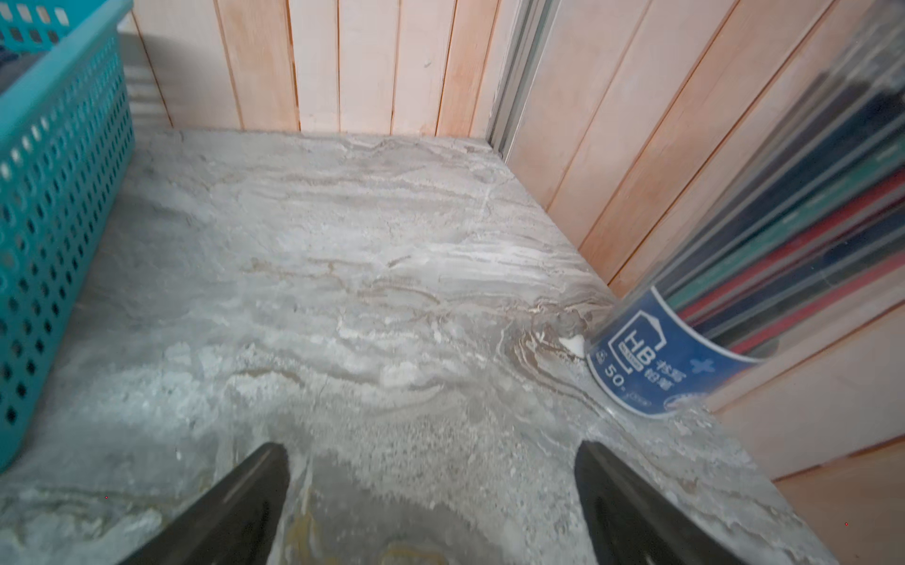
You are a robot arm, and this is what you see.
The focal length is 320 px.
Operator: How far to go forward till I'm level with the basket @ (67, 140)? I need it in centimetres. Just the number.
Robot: 12.9
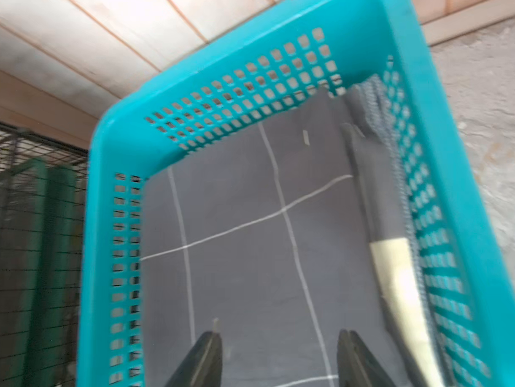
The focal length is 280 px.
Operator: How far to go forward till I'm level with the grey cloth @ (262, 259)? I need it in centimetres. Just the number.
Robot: 9.0
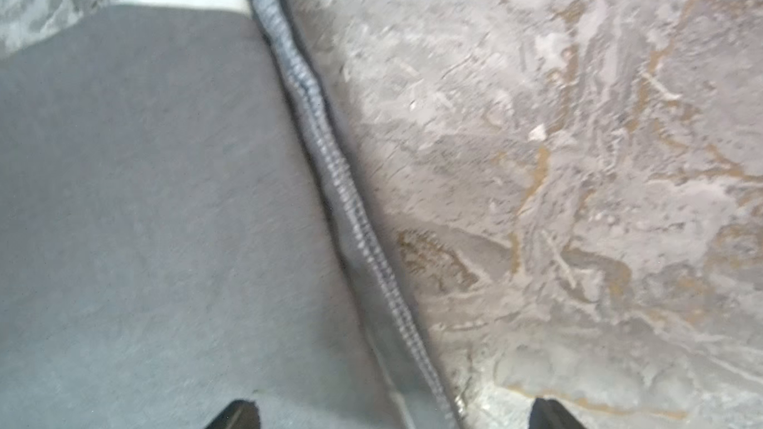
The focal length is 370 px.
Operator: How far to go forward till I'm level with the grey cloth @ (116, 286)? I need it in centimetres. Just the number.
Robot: 3.8
